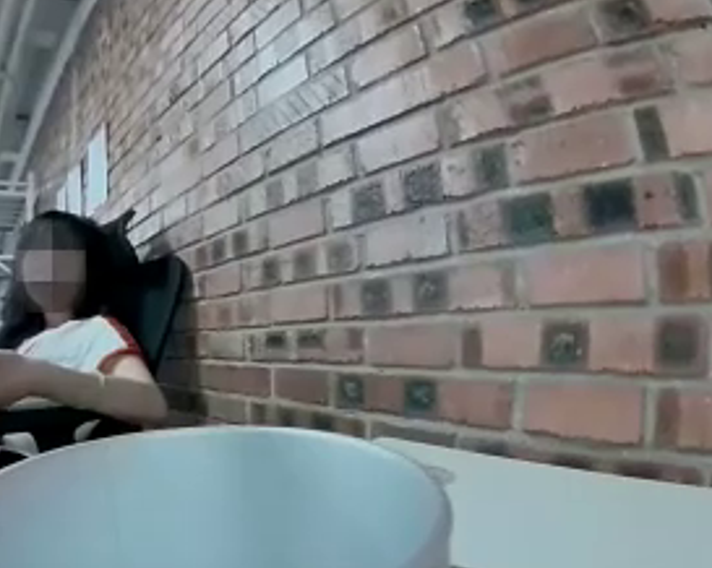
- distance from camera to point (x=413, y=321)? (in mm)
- about 453mm
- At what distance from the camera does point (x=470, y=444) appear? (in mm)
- about 399mm
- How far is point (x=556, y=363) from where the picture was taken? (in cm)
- about 36.4cm
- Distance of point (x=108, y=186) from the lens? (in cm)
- about 103.4cm
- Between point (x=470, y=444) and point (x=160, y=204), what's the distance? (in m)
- about 0.780m
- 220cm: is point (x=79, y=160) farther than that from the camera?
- no
